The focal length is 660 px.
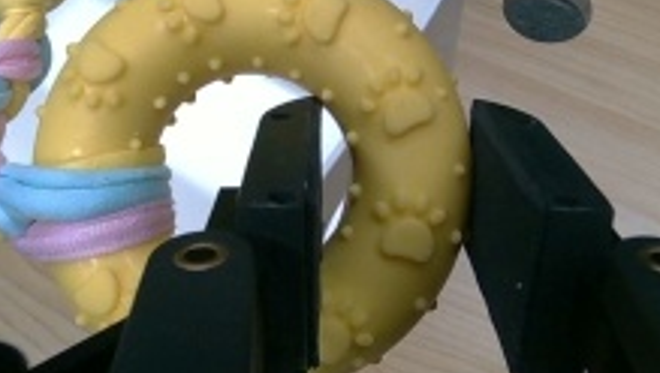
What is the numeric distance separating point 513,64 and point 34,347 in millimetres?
288

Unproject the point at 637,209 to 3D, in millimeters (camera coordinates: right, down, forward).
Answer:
(151, 11, 319)

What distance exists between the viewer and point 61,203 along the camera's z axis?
89mm

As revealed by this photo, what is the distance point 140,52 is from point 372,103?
33 millimetres

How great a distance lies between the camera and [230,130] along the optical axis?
1.178 ft

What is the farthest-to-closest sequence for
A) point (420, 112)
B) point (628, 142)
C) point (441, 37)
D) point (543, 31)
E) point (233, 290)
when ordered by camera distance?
point (543, 31) → point (628, 142) → point (441, 37) → point (420, 112) → point (233, 290)

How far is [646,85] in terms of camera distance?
34.3 cm

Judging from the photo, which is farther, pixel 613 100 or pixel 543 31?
pixel 543 31

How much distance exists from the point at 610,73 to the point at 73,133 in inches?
12.67

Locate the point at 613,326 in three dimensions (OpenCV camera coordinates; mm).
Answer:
(30, 15, 71)

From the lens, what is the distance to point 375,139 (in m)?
0.092

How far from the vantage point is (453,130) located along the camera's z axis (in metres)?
0.093

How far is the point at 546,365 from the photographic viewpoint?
0.267 feet

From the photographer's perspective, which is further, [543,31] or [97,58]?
[543,31]

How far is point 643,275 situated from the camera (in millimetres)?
67

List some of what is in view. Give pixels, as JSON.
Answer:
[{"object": "yellow rubber ring toy", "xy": [308, 58]}]

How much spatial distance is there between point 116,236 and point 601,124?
0.302 m

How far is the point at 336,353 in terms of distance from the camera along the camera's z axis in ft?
0.310
